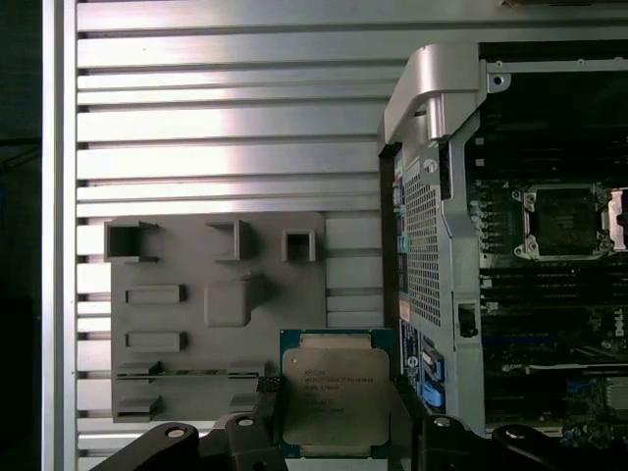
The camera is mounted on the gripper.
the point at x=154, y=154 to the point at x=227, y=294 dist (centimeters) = 22.6
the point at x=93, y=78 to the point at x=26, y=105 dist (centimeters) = 115.0
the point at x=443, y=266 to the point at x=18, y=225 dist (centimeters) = 144.5
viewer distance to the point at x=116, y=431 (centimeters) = 39.6
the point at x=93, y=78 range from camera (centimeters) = 41.1
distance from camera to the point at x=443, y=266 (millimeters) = 247
